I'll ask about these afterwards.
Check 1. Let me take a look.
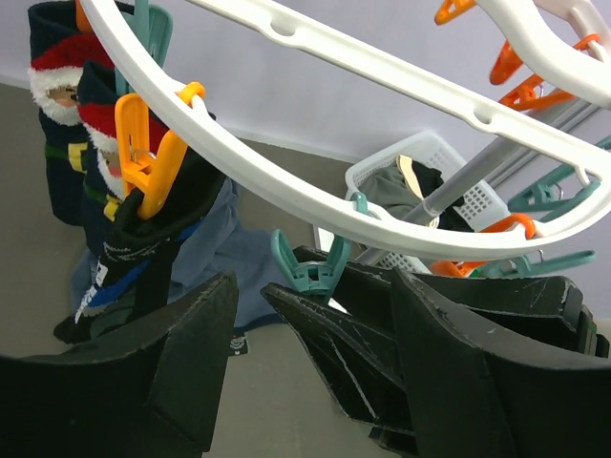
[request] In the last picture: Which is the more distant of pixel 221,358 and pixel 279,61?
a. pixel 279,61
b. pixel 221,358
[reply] a.
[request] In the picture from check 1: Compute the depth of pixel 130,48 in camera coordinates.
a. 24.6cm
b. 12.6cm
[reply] b.
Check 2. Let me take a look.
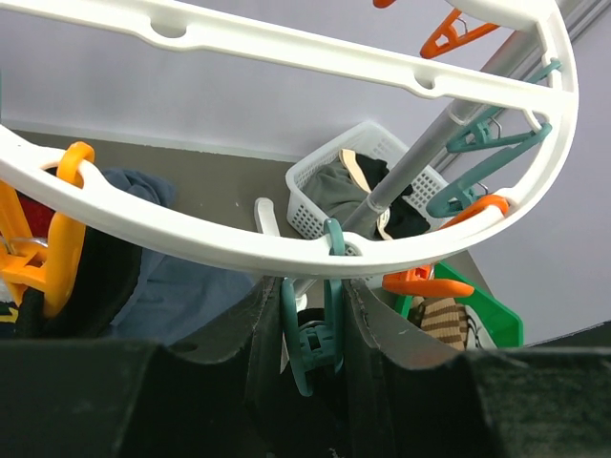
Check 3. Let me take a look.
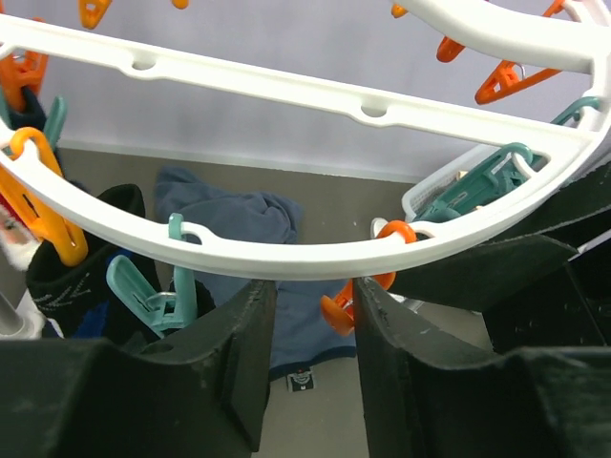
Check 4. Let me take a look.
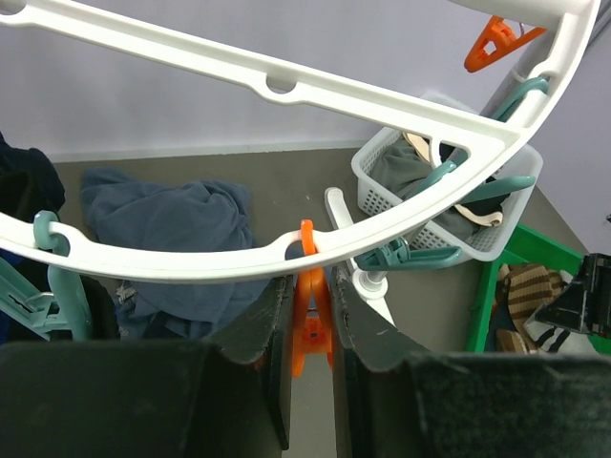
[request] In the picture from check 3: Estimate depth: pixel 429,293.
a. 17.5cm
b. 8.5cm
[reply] a.
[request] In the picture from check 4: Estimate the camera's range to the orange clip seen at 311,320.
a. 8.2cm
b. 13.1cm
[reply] b.
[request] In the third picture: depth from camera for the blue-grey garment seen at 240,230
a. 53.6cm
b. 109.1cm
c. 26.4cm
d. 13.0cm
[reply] a.
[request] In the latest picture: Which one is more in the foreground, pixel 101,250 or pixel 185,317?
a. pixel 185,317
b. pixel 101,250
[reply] b.
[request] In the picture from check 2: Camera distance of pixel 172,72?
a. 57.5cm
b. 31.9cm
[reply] a.
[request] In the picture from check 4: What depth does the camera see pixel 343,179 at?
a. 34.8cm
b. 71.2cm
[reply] b.
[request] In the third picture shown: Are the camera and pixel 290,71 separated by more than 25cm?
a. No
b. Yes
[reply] b.
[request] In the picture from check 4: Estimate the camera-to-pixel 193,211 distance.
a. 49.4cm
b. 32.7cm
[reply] a.
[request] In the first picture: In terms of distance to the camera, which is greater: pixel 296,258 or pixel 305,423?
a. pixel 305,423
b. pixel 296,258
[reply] a.
